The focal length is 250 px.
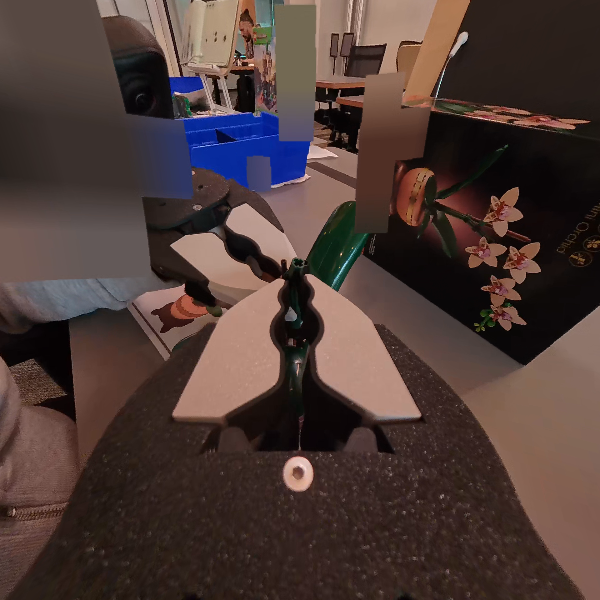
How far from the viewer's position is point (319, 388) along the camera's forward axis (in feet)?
0.231

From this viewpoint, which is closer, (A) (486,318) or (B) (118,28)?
(B) (118,28)

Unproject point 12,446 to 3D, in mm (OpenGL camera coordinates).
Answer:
(-232, -118, -203)

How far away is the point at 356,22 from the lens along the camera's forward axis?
4.359 meters

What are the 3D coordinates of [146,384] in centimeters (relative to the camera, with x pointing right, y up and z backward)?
(-4.4, -2.4, -7.2)

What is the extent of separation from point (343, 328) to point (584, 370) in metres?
0.327

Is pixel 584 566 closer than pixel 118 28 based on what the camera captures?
No

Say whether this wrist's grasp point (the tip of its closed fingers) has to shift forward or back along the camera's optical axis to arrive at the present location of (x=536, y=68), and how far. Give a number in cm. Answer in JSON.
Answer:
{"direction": "forward", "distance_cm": 11.4}

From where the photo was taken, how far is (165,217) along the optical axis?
6.69 inches

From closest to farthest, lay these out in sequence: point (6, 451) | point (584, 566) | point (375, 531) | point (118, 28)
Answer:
point (375, 531)
point (118, 28)
point (584, 566)
point (6, 451)

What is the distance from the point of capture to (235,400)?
6.7cm

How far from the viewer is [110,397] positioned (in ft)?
0.749

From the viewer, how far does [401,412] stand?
6.5cm

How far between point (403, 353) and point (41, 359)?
18.79 inches

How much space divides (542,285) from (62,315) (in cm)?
47.2

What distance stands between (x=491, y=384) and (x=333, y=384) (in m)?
0.254

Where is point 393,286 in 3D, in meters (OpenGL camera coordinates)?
(0.128, 0.018, -0.345)

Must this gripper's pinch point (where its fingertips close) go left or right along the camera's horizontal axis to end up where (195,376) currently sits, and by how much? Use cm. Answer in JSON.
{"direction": "left", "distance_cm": 2.9}

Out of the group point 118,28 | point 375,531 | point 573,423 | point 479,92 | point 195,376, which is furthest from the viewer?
point 479,92

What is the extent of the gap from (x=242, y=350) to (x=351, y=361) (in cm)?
3.5

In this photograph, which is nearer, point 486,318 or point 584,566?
point 584,566

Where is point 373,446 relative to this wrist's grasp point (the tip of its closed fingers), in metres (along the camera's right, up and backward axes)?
(0.018, -0.044, 0.086)

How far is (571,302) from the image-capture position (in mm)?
207

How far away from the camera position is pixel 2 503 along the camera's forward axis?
6.89 inches

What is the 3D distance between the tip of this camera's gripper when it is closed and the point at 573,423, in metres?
0.278

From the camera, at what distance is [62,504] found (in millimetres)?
203

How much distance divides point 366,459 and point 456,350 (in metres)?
0.271
